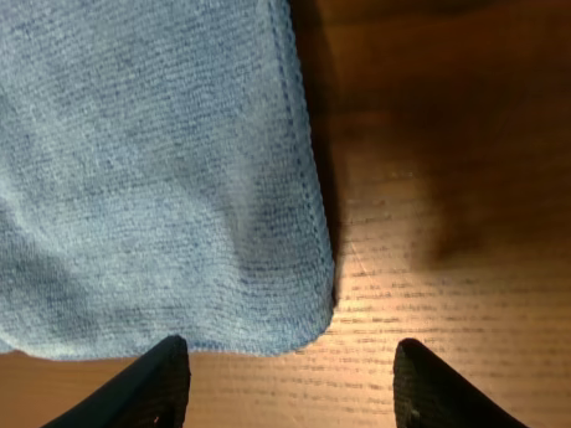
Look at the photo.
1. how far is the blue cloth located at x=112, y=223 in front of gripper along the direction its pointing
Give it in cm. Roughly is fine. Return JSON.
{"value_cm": 5}
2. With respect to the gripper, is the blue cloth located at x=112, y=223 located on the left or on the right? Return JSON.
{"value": "left"}
